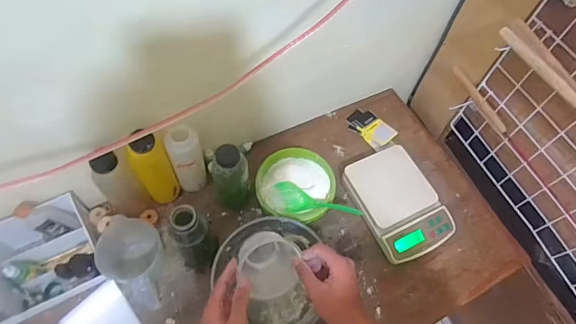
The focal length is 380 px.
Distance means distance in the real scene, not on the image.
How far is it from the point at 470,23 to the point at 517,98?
185mm

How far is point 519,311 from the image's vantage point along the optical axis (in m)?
0.932

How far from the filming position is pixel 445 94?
92.0 centimetres

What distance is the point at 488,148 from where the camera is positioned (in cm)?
83.7

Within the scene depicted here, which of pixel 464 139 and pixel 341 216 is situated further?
pixel 464 139

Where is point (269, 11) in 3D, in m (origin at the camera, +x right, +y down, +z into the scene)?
(-0.030, -0.244, 0.607)

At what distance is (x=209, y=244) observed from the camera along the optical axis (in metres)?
0.750

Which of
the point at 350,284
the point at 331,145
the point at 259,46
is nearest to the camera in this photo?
the point at 350,284

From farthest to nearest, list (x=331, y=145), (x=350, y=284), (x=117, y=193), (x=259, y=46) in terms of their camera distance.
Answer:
(x=331, y=145), (x=117, y=193), (x=259, y=46), (x=350, y=284)

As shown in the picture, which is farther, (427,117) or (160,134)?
(427,117)

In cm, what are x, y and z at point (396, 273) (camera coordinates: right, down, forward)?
(21.4, 21.8, 75.5)

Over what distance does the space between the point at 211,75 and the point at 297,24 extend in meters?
0.164

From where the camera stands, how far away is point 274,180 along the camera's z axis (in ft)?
2.564

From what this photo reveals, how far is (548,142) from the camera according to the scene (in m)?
0.697

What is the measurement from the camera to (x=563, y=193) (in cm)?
70.1

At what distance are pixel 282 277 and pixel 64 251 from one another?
0.420 m

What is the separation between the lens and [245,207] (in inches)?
31.20

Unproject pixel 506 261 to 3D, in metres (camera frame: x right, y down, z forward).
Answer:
(0.444, 0.202, 0.773)

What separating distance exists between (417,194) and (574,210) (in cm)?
27.4

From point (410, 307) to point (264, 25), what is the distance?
571 mm

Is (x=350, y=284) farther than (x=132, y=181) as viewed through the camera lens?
No

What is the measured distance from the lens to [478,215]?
31.93 inches

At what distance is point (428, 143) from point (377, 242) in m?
0.272
